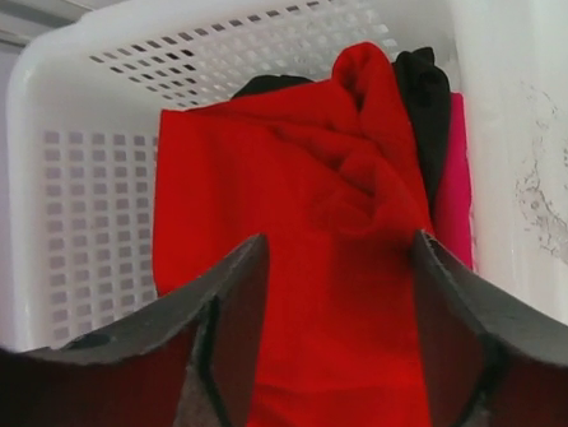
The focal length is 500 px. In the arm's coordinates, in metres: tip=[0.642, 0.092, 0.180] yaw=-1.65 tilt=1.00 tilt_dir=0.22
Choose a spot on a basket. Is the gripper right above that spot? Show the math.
Basket: pixel (94, 82)
Going straight down, the gripper lands at: (367, 237)
Error right in the picture ≈ -0.190 m
Error up in the picture ≈ 0.084 m
Picture right, in the arm's axes = (cos(yaw), sin(yaw)) = (cos(-1.65), sin(-1.65)) = (-0.079, -0.997)
Picture up, in the arm's axes = (-sin(yaw), cos(yaw)) = (0.997, -0.079)
Move = error right · picture right + error up · picture up = -0.190 · (-0.079, -0.997) + 0.084 · (0.997, -0.079) = (0.099, 0.183) m
New position = tip + move = (0.642, 0.092) + (0.099, 0.183) = (0.741, 0.275) m
Length of the move = √(0.099² + 0.183²) = 0.208 m
Lined up (within 0.02 m)? 0.208 ≥ 0.02, so no
